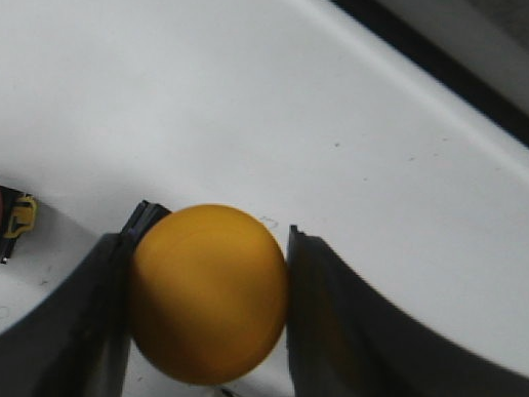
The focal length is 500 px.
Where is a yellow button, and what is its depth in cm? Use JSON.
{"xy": [209, 273], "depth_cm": 11.2}
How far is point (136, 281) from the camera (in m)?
0.113
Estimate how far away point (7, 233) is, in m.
0.189
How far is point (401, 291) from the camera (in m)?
0.259
